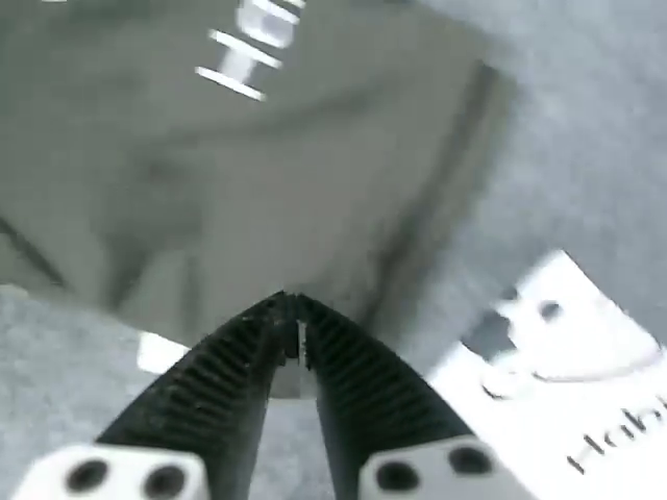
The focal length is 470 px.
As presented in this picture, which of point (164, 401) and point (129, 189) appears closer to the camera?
point (164, 401)

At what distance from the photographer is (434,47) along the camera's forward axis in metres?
0.18

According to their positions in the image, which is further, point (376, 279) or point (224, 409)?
point (376, 279)

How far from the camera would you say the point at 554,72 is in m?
0.19

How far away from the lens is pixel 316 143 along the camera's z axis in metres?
0.19

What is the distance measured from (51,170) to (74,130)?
0.063ft

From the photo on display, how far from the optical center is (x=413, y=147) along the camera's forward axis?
194mm

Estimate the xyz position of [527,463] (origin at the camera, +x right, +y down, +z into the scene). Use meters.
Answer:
(0.098, 0.107, 0.233)

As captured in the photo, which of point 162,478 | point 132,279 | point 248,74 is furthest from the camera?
point 132,279

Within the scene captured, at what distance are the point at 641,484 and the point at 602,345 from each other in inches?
3.49

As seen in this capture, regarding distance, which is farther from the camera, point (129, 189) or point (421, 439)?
point (129, 189)

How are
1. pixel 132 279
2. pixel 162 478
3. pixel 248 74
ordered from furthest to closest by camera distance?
pixel 132 279, pixel 248 74, pixel 162 478

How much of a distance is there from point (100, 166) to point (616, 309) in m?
0.23

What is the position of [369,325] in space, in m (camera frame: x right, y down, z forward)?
(0.020, 0.038, 0.221)

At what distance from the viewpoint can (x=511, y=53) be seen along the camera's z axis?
0.19m

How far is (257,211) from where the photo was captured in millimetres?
201

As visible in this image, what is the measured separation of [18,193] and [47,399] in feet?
0.33

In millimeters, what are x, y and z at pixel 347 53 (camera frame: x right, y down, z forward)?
(8, -73, 181)

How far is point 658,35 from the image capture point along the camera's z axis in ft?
0.61

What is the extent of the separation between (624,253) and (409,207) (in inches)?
4.00

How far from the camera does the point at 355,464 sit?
0.08 metres

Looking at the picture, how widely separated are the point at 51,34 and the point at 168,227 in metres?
0.08

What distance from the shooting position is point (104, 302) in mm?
210
